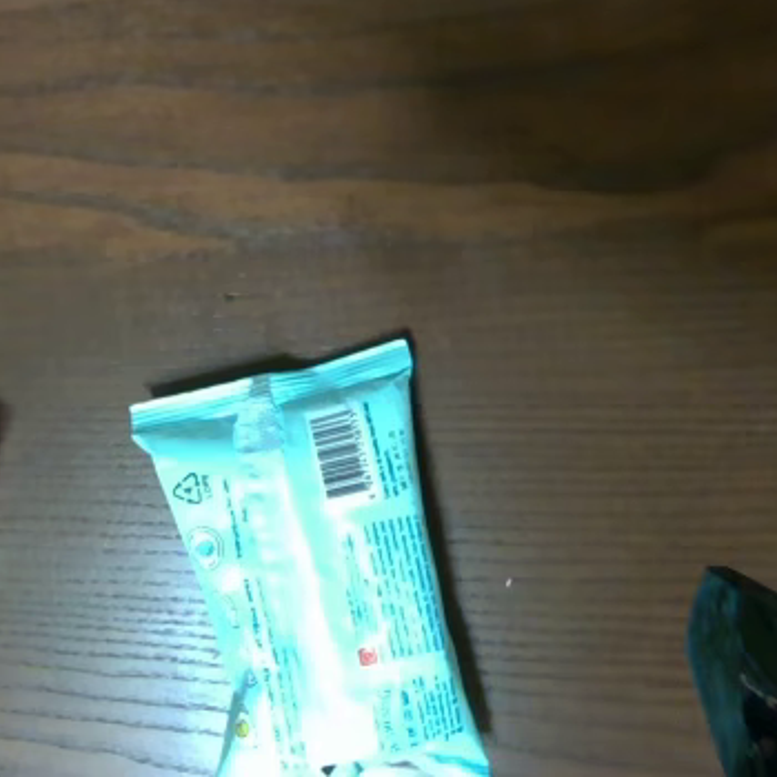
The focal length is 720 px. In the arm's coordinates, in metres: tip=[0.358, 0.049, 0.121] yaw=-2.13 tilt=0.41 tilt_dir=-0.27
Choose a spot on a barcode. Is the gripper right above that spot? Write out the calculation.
Barcode: at (336, 431)
Going straight down, the gripper lands at: (362, 484)
Offset right in the image ~ -0.008 m
Offset up in the image ~ 0.014 m
Image right, in the arm's axes = (cos(yaw), sin(yaw)) = (cos(-2.13), sin(-2.13)) = (-0.531, -0.848)
Image up, in the arm's axes = (-sin(yaw), cos(yaw)) = (0.848, -0.531)
Move = offset right * image right + offset up * image up = -0.008 * (-0.531, -0.848) + 0.014 * (0.848, -0.531) = (0.016, -0.001) m
Goal = tip + move = (0.358, 0.049) + (0.016, -0.001) = (0.374, 0.048) m
Length of the move = sqrt(0.016**2 + (-0.001)**2) = 0.016 m
Lined up (within 0.02 m)? 0.016 < 0.02, so yes
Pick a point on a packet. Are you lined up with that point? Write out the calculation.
Packet: at (278, 447)
Going straight down, the gripper lands at: (362, 484)
Offset right in the image ~ -0.024 m
Offset up in the image ~ 0.010 m
Image right, in the arm's axes = (cos(yaw), sin(yaw)) = (cos(-2.13), sin(-2.13)) = (-0.531, -0.848)
Image up, in the arm's axes = (-sin(yaw), cos(yaw)) = (0.848, -0.531)
Move = offset right * image right + offset up * image up = -0.024 * (-0.531, -0.848) + 0.010 * (0.848, -0.531) = (0.021, 0.015) m
Goal = tip + move = (0.358, 0.049) + (0.021, 0.015) = (0.379, 0.064) m
Length of the move = sqrt(0.021**2 + 0.015**2) = 0.026 m
Lined up (within 0.02 m)? 0.026 >= 0.02, so no
